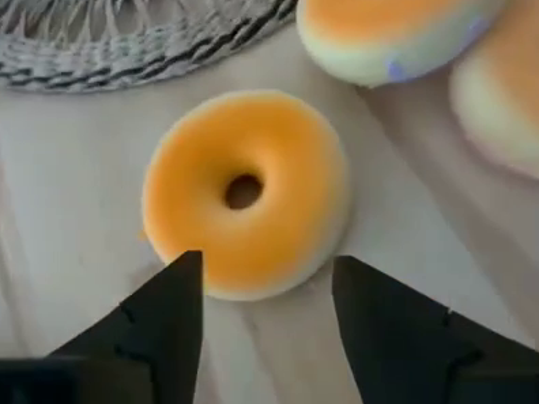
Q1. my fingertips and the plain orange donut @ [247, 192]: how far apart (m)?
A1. 0.074 metres

